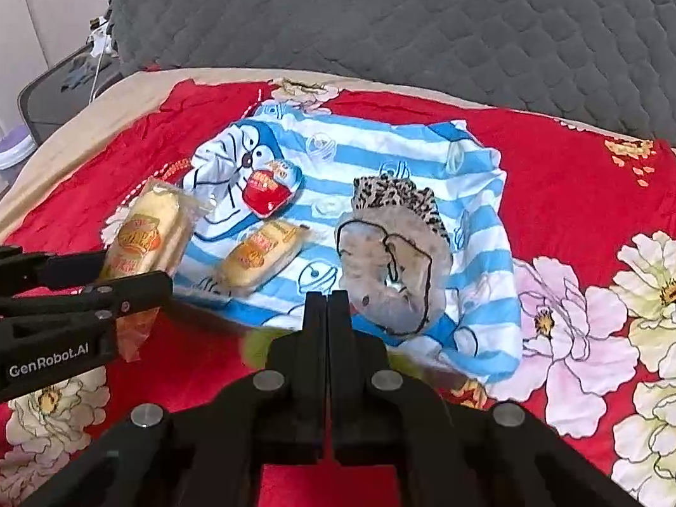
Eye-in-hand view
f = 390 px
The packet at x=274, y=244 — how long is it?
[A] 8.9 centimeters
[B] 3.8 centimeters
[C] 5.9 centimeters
[A] 8.9 centimeters
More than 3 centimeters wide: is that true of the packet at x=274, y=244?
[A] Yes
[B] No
[A] Yes
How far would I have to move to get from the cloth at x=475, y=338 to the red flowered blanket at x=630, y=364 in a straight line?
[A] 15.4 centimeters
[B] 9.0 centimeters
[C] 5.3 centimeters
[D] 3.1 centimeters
[A] 15.4 centimeters
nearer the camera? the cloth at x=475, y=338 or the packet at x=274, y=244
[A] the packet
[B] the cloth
[B] the cloth
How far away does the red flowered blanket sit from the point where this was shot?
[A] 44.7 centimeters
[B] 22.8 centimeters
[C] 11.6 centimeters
[B] 22.8 centimeters
